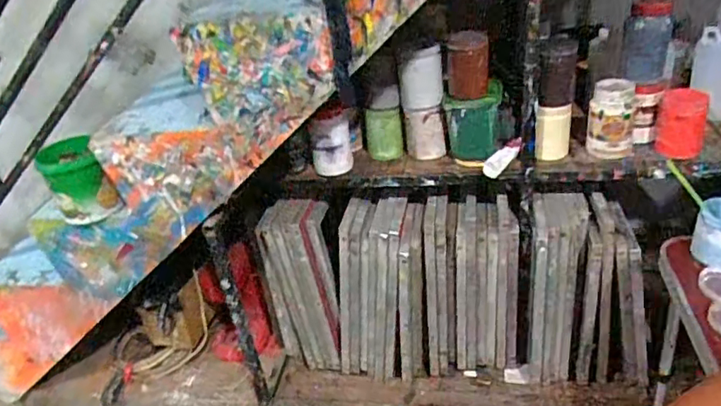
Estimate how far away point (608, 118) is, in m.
1.24
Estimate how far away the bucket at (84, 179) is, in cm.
131.8
